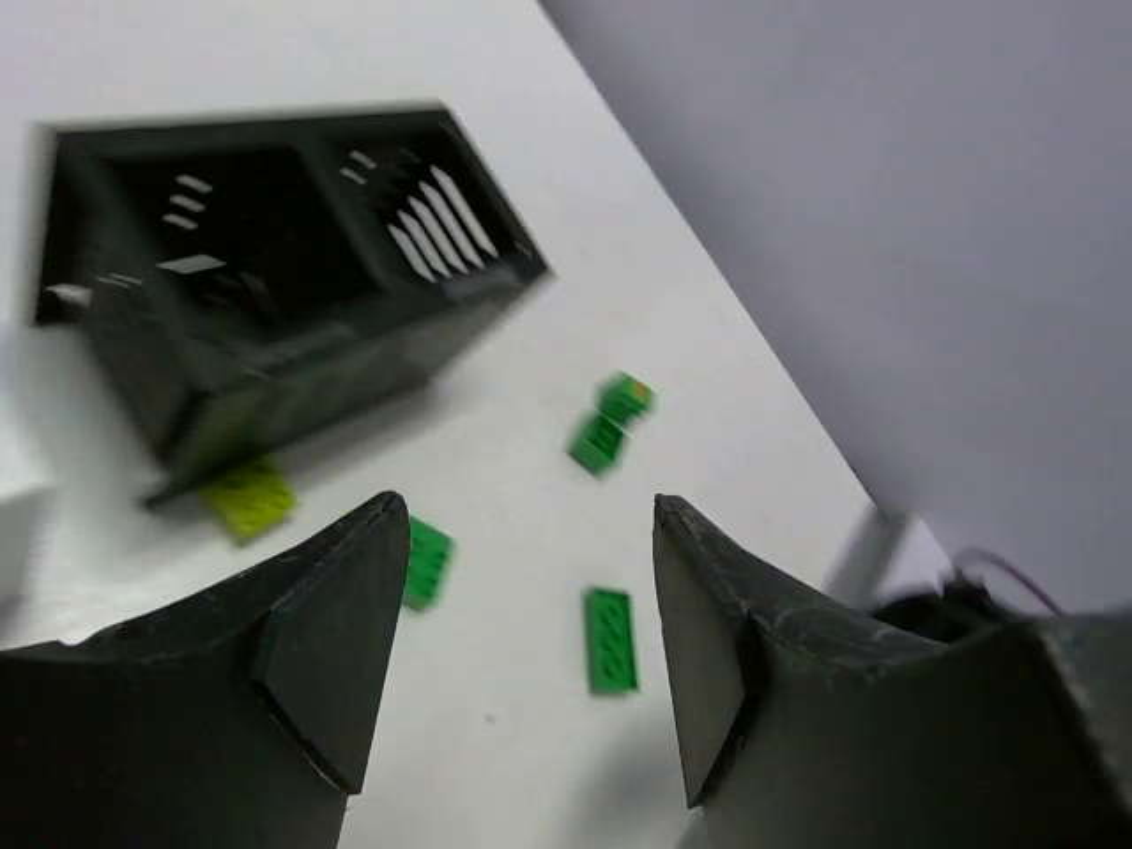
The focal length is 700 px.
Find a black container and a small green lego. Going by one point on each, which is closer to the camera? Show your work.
Black container: pixel (285, 273), depth ~ 32.9 cm
Small green lego: pixel (430, 547), depth ~ 38.0 cm
Compare the depths: 32.9 < 38.0
Closer: black container
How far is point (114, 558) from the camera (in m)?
0.304
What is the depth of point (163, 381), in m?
0.255
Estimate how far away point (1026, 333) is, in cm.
64.7
